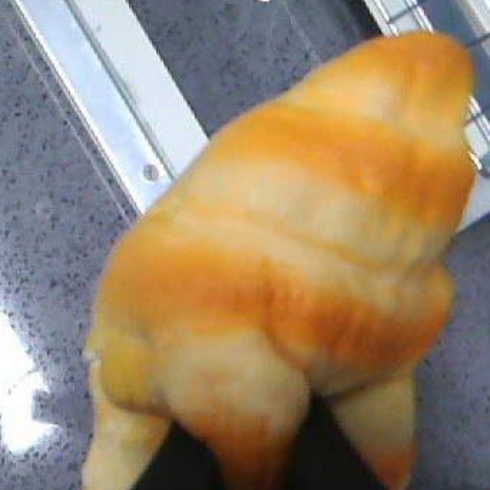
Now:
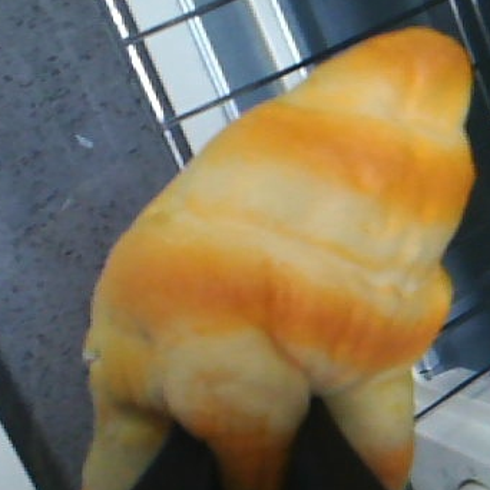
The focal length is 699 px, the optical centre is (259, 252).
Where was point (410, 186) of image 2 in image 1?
moved
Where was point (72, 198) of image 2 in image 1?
[260, 38]
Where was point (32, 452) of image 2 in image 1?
hidden
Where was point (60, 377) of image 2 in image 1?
hidden
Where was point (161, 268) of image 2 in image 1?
moved
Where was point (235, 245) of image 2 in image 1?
moved
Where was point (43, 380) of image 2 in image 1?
hidden
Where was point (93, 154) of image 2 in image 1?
[272, 4]
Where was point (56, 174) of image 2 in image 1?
[247, 20]
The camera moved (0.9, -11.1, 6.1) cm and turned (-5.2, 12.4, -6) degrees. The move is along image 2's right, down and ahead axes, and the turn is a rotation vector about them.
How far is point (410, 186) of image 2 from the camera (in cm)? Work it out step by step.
Same point in image 1: it moved, so can't triangulate
Estimated depth ≈ 10.8 cm
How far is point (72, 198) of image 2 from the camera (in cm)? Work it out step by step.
Same point in image 1: (260, 38)
Lens distortion: small
Corrected for the turn = (260, 38) rotated by (5.2, -12.4, 6) degrees = (131, -46)
Parallax in y = -46 - 198 = -244 px
Pixels from centre = -46 - 252 = -298 px
Depth = (focal length · move down - pixels from centre · move ahead) / parallax = (699 · (-11.1) - (-298) · 6.1) / (-244) = (-7758.9 - (-1817.8)) / (-244) = -5941.1 / (-244) = 24.3 cm
